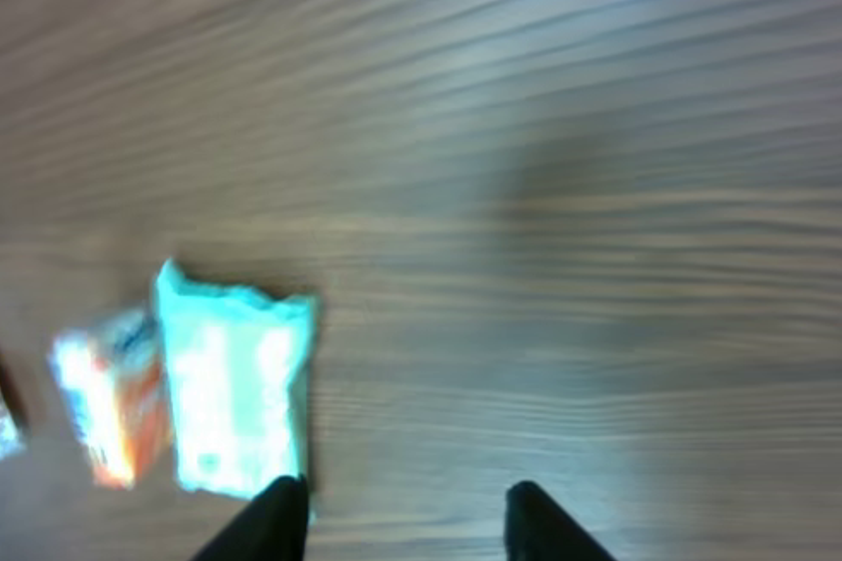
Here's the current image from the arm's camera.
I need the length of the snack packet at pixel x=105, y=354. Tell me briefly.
About 0.075 m.
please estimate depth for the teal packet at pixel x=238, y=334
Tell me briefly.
Its depth is about 0.250 m.
